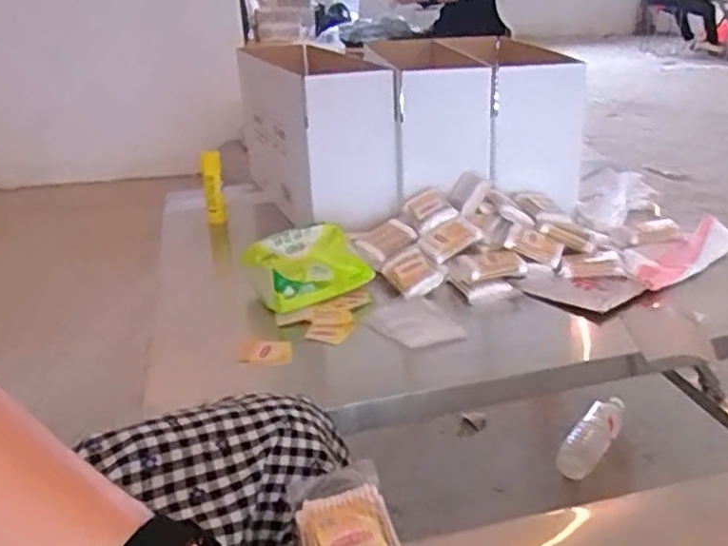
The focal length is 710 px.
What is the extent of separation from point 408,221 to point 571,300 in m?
0.250

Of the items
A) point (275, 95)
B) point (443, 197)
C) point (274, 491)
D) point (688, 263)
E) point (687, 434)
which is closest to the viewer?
point (274, 491)

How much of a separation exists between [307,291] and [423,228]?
0.194 metres

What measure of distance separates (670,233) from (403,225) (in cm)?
36.8

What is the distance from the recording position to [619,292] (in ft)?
2.751

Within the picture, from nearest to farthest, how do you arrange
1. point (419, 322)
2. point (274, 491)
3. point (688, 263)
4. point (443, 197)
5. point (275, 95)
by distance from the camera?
1. point (274, 491)
2. point (419, 322)
3. point (688, 263)
4. point (443, 197)
5. point (275, 95)

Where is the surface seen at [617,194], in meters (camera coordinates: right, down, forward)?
(0.371, -0.115, 1.017)

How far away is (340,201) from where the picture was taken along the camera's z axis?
109.9 cm

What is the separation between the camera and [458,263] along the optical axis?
2.905ft

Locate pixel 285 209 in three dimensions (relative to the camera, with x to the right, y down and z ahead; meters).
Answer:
(-0.129, -0.104, 1.173)

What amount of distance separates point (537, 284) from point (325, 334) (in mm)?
268

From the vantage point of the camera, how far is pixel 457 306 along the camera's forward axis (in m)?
0.899

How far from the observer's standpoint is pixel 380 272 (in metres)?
0.897

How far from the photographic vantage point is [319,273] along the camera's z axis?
855 mm

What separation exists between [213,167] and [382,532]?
0.798 m

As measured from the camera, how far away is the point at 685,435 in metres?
1.383

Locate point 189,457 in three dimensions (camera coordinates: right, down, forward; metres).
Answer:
(-0.123, 0.130, 0.511)

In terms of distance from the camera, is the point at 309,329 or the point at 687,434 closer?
the point at 309,329

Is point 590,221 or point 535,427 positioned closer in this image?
point 590,221

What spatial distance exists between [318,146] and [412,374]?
1.218ft

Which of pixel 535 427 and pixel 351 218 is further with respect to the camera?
pixel 535 427

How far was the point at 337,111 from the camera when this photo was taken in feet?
3.405

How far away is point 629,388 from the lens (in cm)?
144.7
